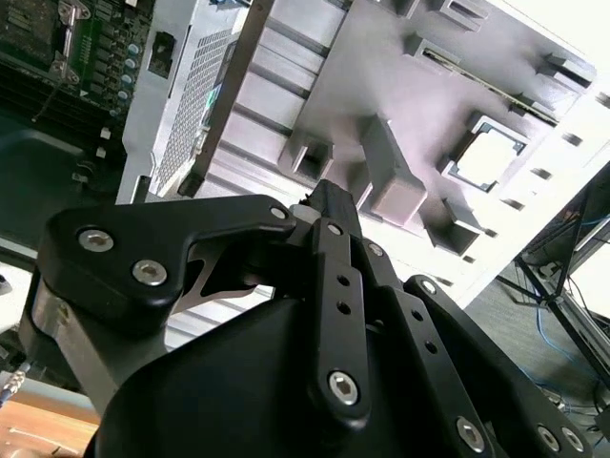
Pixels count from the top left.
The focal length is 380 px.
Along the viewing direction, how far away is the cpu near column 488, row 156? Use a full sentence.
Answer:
Along the camera's viewing axis, the cpu near column 488, row 156 is 34.4 centimeters out.
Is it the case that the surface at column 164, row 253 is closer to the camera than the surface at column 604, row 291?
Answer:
Yes.
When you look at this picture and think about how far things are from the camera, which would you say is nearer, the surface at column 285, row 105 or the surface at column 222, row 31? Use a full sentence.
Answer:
Comparing how far the surface at column 285, row 105 and the surface at column 222, row 31 are from the camera, the nearer is the surface at column 222, row 31.
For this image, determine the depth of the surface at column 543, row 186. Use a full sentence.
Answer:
The distance between the camera and the surface at column 543, row 186 comes out to 38.2 centimeters.
